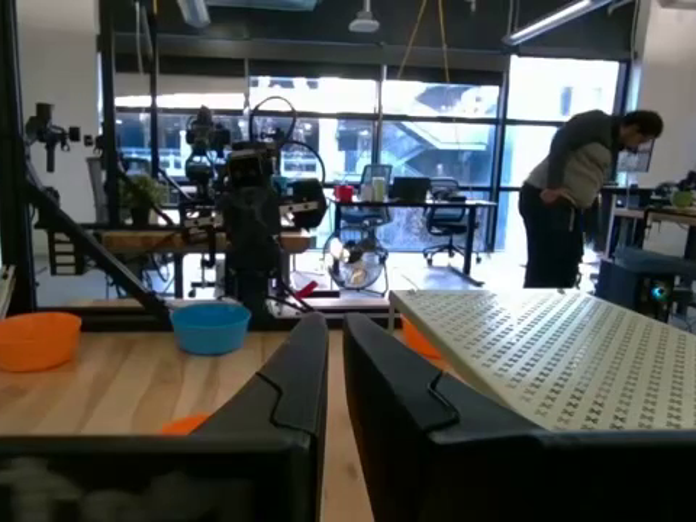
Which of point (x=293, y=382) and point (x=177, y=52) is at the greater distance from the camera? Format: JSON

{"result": "point (x=177, y=52)"}

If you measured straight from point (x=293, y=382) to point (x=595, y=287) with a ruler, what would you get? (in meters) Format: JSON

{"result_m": 4.29}

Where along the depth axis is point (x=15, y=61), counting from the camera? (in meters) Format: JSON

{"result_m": 0.62}

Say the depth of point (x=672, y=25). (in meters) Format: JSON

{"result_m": 4.74}

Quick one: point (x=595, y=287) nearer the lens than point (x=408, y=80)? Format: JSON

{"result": true}

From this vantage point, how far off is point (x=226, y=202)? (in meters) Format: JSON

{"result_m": 0.60}

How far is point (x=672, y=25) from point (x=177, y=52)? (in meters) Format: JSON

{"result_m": 4.75}

